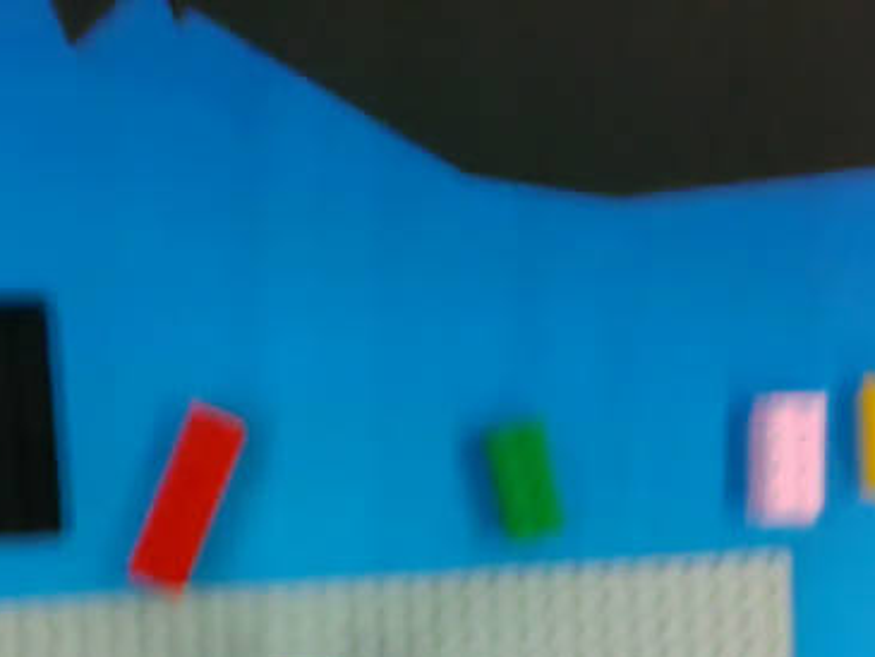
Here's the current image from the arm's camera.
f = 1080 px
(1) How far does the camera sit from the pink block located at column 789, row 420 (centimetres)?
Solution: 30.4 cm
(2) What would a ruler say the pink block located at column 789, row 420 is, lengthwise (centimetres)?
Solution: 3.7 cm
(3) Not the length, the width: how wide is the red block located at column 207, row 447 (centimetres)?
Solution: 1.7 cm
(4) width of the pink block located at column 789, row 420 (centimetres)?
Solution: 2.0 cm
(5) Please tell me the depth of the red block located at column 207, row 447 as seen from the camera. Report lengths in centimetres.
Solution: 29.0 cm
